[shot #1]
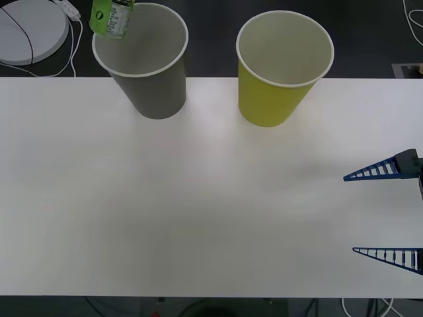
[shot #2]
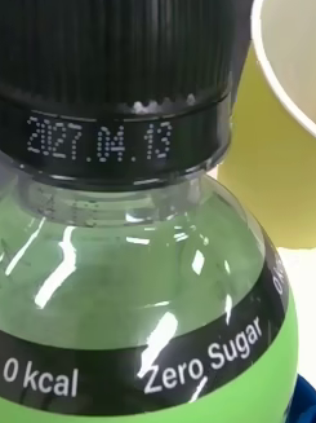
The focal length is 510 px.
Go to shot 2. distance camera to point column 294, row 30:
0.437m
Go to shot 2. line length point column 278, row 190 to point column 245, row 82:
0.092m
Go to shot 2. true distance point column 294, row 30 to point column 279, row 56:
0.024m
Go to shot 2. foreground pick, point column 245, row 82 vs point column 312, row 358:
point column 245, row 82
